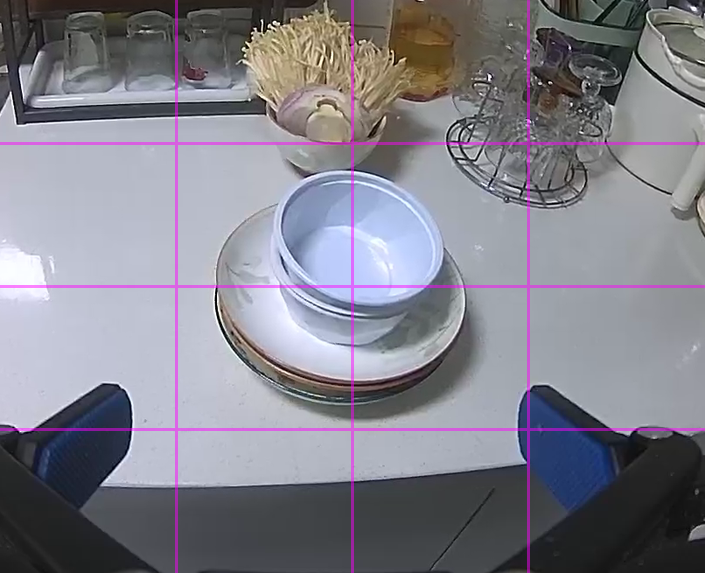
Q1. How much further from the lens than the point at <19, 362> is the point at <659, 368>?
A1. 4.0in

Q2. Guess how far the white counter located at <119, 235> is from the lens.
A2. 22.0in

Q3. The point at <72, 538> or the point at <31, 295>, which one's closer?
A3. the point at <72, 538>

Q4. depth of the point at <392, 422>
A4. 18.6in

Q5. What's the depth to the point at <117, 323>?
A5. 19.4in

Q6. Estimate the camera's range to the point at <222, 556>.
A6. 18.3in

